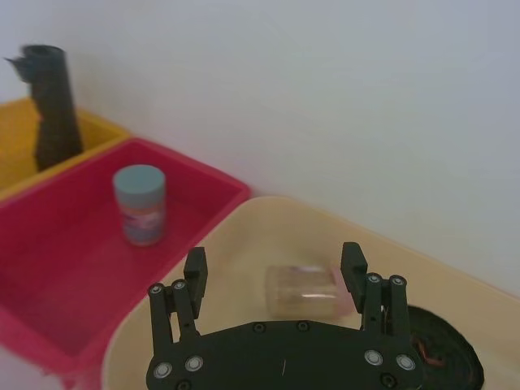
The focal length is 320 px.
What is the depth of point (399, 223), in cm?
31.4
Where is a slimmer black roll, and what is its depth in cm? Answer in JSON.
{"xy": [41, 67], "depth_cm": 32.5}
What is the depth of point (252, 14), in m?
0.276
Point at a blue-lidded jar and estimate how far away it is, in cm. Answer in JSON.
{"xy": [140, 184], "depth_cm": 31.4}
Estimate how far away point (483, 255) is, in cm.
29.2
